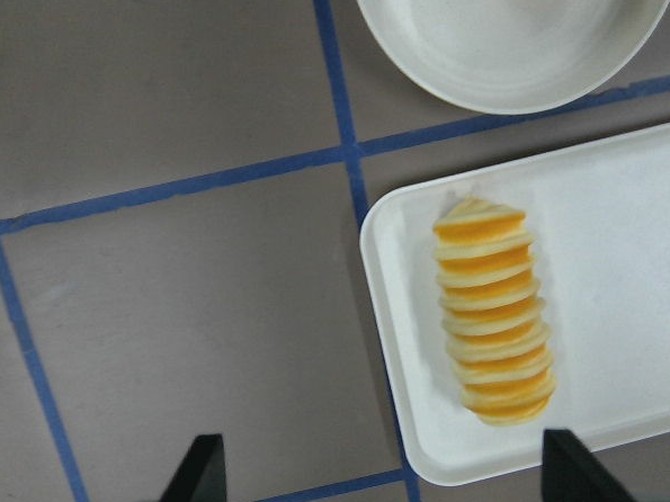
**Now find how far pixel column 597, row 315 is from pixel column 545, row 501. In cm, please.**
26.0 centimeters

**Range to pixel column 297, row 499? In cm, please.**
39.0 centimeters

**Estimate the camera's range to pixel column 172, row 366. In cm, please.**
36.4 centimeters

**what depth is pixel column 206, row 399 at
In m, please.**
0.370 meters

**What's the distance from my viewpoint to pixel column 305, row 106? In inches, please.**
13.0 inches

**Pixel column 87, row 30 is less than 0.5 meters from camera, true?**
yep

